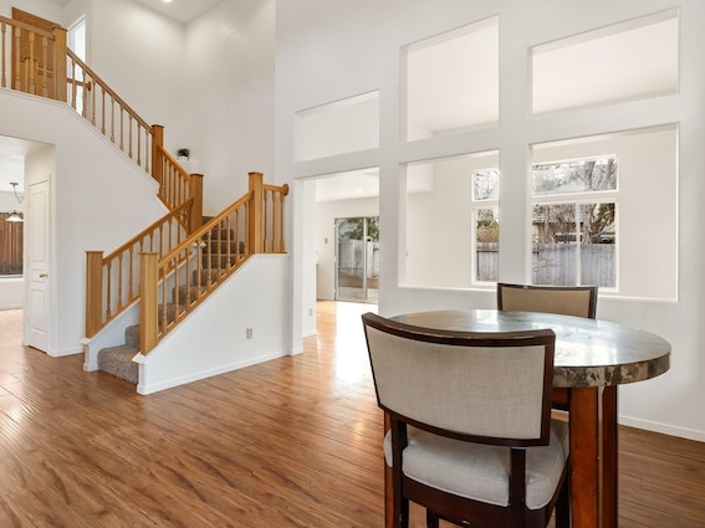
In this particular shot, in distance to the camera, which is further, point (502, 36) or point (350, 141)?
point (350, 141)

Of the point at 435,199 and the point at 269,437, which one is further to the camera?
the point at 435,199

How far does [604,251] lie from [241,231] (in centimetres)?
581

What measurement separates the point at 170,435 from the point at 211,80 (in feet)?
19.4

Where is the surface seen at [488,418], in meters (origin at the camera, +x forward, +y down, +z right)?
(1.03, 0.38, 0.34)

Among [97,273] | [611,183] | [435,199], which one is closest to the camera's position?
[97,273]

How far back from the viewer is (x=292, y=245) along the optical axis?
500 cm

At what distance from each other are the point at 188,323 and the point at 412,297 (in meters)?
2.16

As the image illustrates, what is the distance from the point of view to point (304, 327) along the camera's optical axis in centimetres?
639

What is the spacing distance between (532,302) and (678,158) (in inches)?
59.6

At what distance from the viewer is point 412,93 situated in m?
6.36

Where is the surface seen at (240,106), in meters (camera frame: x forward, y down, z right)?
(6.27, -2.42, -1.70)

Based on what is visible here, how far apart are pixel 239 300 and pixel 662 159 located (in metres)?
6.41

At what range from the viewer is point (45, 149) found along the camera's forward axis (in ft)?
16.5

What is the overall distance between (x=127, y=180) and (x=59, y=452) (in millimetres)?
3904

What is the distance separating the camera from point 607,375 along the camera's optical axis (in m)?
1.09

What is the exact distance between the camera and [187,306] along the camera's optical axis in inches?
160

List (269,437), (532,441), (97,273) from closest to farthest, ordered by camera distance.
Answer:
(532,441) → (269,437) → (97,273)

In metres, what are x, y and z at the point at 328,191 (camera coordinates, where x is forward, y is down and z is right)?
(8.75, -1.54, -0.50)

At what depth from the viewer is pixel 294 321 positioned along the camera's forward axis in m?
5.04

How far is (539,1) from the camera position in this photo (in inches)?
126

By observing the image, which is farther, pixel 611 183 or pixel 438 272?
pixel 438 272

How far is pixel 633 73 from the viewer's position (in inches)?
212
